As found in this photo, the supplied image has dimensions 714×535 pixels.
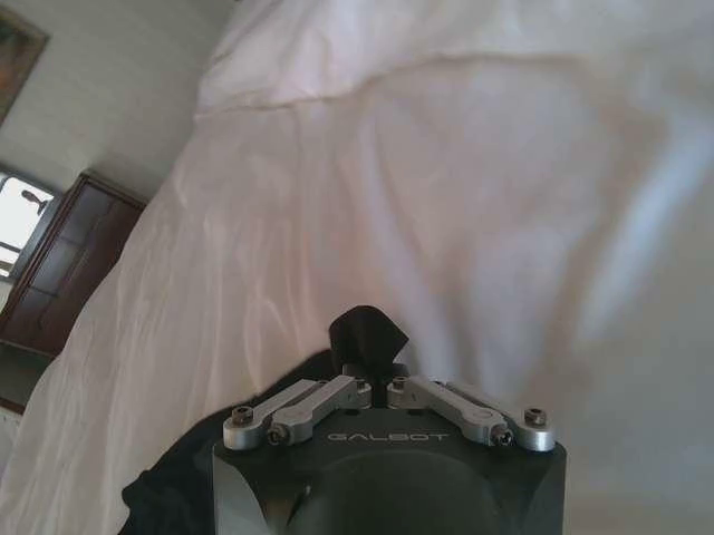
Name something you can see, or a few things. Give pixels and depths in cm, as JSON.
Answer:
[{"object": "black clothes", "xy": [179, 486], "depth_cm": 34.5}]

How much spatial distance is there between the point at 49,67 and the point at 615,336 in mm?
3466

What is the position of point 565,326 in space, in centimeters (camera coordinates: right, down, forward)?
(8.4, 2.2, 17.2)

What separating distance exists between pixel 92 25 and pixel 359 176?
10.698 feet

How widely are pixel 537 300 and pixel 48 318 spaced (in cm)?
314.5

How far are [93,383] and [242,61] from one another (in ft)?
2.061

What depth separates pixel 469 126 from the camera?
0.892 feet

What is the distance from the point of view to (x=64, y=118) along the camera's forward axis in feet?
9.177

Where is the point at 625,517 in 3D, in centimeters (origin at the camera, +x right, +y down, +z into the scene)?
(8.4, 7.6, 13.3)

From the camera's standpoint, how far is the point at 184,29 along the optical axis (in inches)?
116.09

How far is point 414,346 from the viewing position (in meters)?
0.227

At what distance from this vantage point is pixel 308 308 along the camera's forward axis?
313 millimetres

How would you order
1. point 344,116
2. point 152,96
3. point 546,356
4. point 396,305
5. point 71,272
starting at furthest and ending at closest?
point 152,96 > point 71,272 > point 344,116 > point 396,305 > point 546,356

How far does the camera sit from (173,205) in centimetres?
98.1

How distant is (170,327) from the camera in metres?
0.558

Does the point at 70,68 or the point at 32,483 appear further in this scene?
the point at 70,68

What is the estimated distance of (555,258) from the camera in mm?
188

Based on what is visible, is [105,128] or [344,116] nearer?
[344,116]
